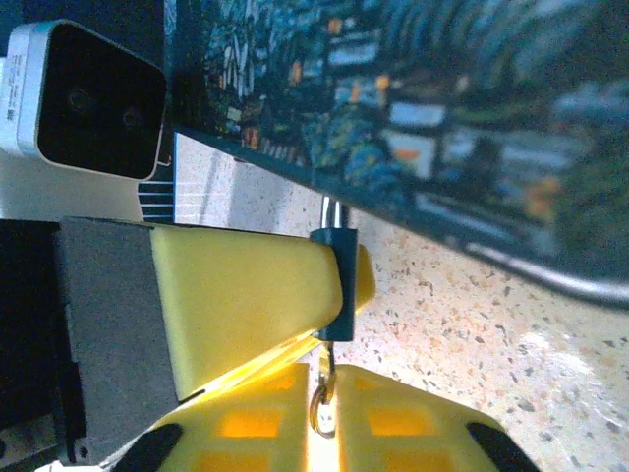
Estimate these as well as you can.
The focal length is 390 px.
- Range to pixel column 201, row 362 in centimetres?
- about 7.6 centimeters
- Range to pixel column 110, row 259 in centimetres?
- about 9.0 centimeters
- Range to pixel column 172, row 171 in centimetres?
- about 60.7 centimeters
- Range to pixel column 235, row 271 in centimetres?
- about 8.2 centimeters
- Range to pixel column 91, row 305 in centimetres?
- about 9.4 centimeters
